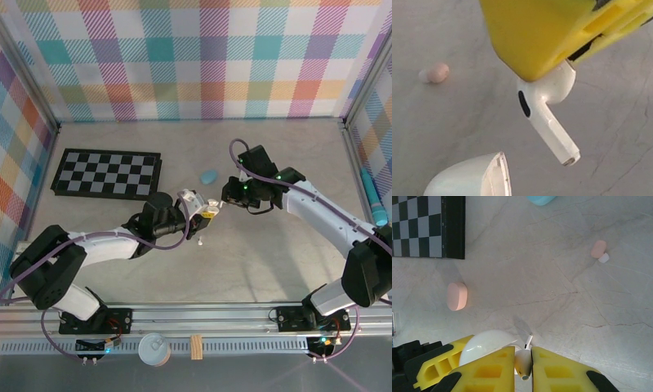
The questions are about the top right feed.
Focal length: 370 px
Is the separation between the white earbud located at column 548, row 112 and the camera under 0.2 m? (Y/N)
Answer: Y.
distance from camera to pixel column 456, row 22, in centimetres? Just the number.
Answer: 43.9
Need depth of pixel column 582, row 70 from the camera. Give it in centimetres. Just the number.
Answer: 35.9
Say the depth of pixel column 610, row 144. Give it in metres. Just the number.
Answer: 0.285
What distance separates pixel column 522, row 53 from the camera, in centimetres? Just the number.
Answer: 9.2
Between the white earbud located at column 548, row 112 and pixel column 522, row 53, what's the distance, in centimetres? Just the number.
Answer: 1.8
